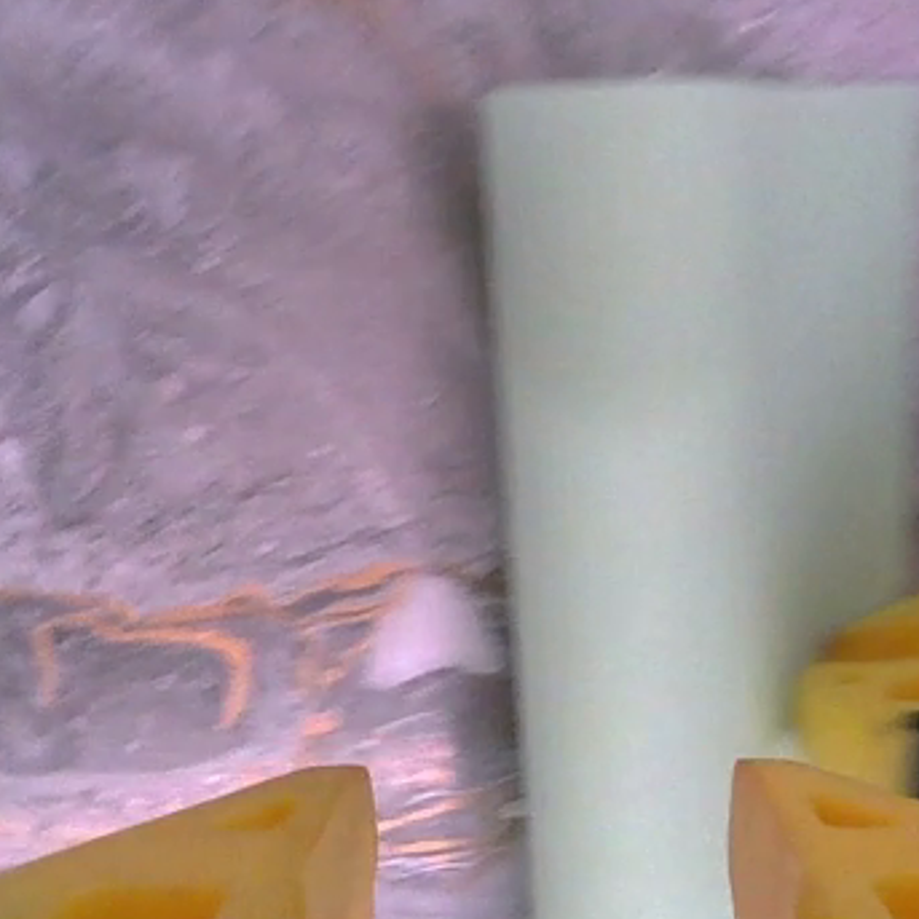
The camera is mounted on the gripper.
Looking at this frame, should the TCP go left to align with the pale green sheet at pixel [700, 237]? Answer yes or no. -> no
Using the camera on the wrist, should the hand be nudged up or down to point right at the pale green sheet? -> up
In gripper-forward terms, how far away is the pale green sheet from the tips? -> 9.2 cm
